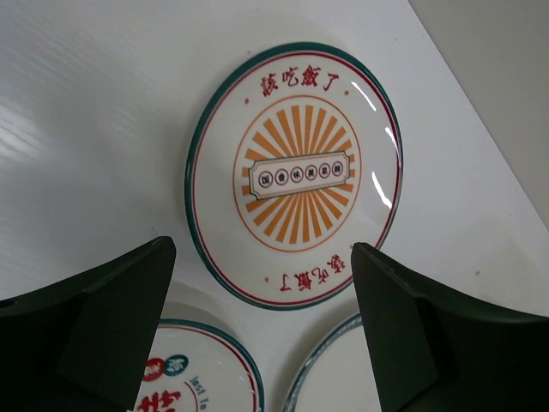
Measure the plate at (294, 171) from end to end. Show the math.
True span ≈ 19.4 cm
Opposite edges: (267, 307), (319, 44)
Span in the image = sqrt((319 - 267)^2 + (307 - 44)^2) = 268 px
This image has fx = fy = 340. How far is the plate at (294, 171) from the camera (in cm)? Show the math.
Depth = focal length * true span / span in the image = 340 * 19.4 / 268 = 24.6 cm
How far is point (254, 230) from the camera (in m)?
0.25
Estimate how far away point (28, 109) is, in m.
0.17
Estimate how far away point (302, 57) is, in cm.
23.3
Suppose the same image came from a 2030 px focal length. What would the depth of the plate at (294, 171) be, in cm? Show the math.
Depth = focal length * true span / span in the image = 2030 * 19.4 / 268 = 146.9 cm
